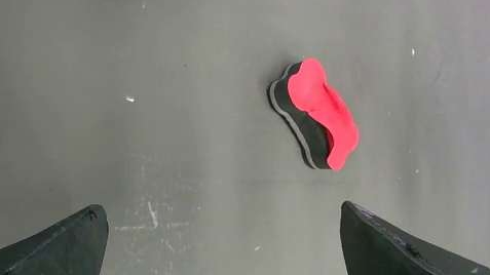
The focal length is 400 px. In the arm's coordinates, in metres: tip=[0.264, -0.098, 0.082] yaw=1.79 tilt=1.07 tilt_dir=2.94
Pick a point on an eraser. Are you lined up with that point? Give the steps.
Eraser: at (316, 115)
Going straight down, the gripper lands at: (141, 206)
Offset right in the picture ≈ 0.108 m
Offset up in the picture ≈ 0.055 m
Picture right, in the arm's axes = (cos(yaw), sin(yaw)) = (cos(1.79), sin(1.79)) = (-0.217, 0.976)
Picture up, in the arm's axes = (-sin(yaw), cos(yaw)) = (-0.976, -0.217)
Move = offset right × picture right + offset up × picture up = 0.108 × (-0.217, 0.976) + 0.055 × (-0.976, -0.217) = (-0.077, 0.093) m
Target = tip + move = (0.264, -0.098) + (-0.077, 0.093) = (0.187, -0.005) m
Length of the move = √((-0.077)² + 0.093²) = 0.121 m
Lined up (within 0.02 m)? 0.121 ≥ 0.02, so no
